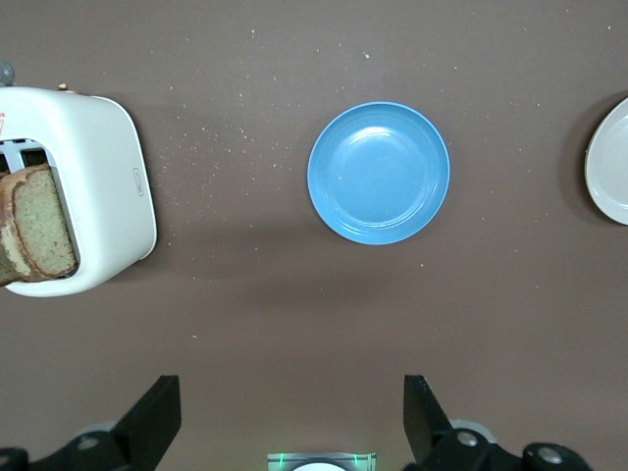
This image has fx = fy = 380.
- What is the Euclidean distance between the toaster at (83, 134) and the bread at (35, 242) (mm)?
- approx. 125 millimeters
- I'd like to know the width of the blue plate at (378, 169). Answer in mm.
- approx. 197 millimeters
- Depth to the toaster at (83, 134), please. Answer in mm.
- approx. 401 millimeters
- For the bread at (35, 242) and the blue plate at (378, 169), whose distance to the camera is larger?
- the blue plate
